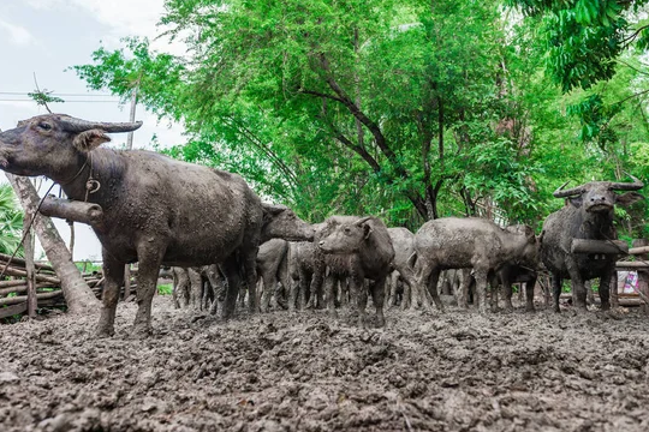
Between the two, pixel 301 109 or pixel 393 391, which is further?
pixel 301 109

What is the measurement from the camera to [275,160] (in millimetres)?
21207

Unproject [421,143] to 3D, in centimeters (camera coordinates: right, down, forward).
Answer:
(262, -197, 1343)

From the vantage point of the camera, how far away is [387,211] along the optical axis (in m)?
14.4

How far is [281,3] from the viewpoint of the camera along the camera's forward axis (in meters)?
11.1

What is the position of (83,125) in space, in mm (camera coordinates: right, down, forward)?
(-2362, -890, 4868)

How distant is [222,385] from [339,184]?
46.1 feet

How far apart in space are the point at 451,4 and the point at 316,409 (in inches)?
470

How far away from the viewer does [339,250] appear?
6073 mm

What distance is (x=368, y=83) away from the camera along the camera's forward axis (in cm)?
1242

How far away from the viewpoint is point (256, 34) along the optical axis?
37.0 feet

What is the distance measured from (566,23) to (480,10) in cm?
611

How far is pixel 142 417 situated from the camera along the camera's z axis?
2.49 meters

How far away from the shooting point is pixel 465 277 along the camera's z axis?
10255mm

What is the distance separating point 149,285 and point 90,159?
4.70 ft

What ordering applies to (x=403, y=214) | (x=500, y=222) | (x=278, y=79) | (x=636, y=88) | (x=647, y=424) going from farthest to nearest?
(x=636, y=88) → (x=500, y=222) → (x=403, y=214) → (x=278, y=79) → (x=647, y=424)

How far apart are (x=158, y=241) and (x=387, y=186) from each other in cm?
843

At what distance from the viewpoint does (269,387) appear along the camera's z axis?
3.01 metres

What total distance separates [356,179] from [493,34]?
19.9 ft

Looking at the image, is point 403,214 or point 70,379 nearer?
point 70,379

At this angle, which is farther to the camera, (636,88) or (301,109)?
(636,88)

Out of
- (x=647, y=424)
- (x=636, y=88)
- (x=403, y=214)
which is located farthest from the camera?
(x=636, y=88)

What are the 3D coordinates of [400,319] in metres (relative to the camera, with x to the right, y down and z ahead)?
(1.11, 1.51, 7.24)
